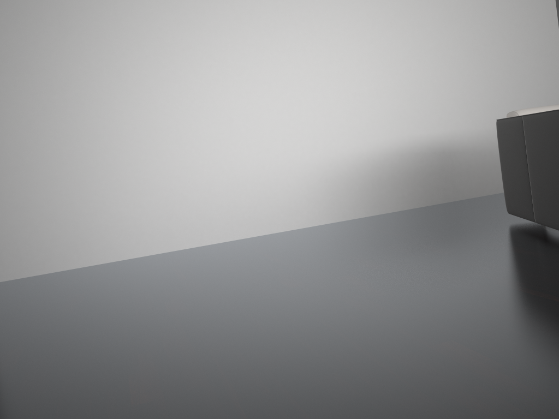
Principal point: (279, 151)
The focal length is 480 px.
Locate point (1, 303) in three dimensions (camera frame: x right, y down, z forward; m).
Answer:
(-1.45, 0.79, 2.51)

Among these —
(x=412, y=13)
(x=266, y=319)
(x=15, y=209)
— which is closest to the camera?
(x=266, y=319)

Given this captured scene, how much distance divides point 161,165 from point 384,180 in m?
1.84

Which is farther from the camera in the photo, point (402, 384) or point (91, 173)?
point (91, 173)

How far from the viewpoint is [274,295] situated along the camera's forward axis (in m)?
2.07

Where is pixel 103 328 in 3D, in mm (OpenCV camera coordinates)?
(-695, 699, 1898)

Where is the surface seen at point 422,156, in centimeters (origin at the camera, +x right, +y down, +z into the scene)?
(125, 4, 419)

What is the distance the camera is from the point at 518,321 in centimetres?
149

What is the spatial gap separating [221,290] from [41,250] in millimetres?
1575

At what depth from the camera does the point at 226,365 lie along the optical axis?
1421 mm

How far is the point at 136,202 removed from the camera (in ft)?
11.1

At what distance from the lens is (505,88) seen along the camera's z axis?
455cm

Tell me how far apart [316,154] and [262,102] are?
23.6 inches

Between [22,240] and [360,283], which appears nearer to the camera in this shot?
[360,283]

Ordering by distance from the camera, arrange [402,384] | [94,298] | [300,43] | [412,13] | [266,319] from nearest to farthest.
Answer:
1. [402,384]
2. [266,319]
3. [94,298]
4. [300,43]
5. [412,13]

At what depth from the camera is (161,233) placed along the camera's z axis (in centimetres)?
342

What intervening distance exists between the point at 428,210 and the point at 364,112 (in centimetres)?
96

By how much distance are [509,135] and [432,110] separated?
138 cm

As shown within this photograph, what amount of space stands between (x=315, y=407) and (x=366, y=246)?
1.76m

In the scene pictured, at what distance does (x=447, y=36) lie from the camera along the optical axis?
4343 millimetres

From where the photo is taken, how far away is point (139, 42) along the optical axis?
135 inches

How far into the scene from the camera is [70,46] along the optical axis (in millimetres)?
3267

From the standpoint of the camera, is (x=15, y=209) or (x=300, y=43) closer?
(x=15, y=209)
